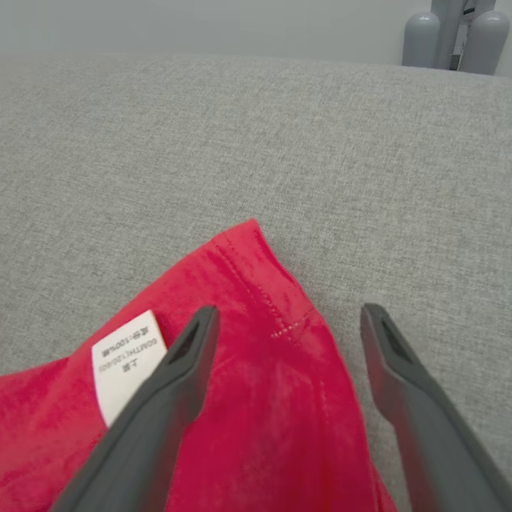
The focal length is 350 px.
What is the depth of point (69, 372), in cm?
12.6
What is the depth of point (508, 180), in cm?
14.4
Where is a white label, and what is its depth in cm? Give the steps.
Position in the image: (124, 358)
Opposite edges: (96, 392), (155, 317)
Size in pixels = √((155 - 96)² + (392 - 317)²) = 95 px
True size ≈ 3.2 cm
Distance from the camera = focal length × true size / size in pixels = 350 × 3.2 / 95 = 11.8 cm
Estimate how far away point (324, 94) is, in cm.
18.9
